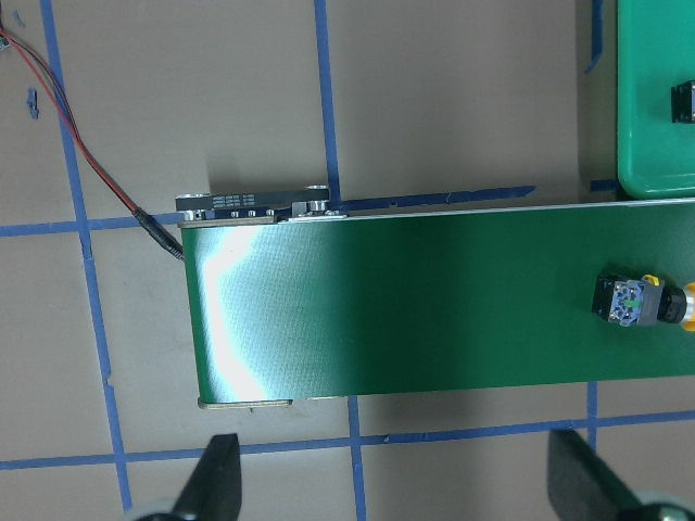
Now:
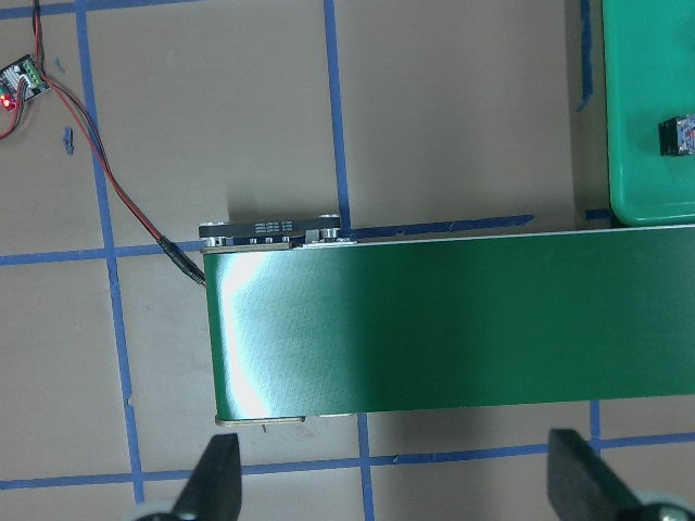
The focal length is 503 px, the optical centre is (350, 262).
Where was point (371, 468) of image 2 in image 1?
[362, 448]
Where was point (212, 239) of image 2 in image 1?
[190, 212]
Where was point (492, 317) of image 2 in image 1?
[490, 296]
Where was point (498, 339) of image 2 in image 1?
[496, 319]
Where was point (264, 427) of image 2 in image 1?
[250, 408]
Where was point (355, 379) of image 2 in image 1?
[345, 361]
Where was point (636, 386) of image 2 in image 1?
[638, 368]
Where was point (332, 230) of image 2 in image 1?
[321, 202]
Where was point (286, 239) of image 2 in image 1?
[270, 212]
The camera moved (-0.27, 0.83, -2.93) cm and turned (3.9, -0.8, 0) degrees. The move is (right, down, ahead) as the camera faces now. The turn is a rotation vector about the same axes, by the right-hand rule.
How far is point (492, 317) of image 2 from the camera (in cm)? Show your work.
Match in image 1: (490, 296)
Lens distortion: small
With the camera's turn undone = (490, 296) rotated by (-3.9, 0.8, 0) degrees = (499, 331)
Parallax in y = 331 - 317 = 14 px
Pixels from centre = 331 - 262 = 69 px
Depth = (focal length * move down - pixels from centre * move ahead) / parallax = (503 * 0.83 - 69 * (-2.93)) / 14 = (417.49 - (-202.17)) / 14 = 619.66 / 14 = 44.3 cm
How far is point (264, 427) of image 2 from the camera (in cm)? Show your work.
Match in image 1: (250, 408)
Lens distortion: small
With the camera's turn undone = (250, 408) rotated by (-3.9, 0.8, 0) degrees = (255, 445)
Parallax in y = 445 - 427 = 18 px
Pixels from centre = 445 - 262 = 183 px
Depth = (focal length * move down - pixels from centre * move ahead) / parallax = (503 * 0.83 - 183 * (-2.93)) / 18 = (417.49 - (-536.19)) / 18 = 953.68 / 18 = 53.0 cm
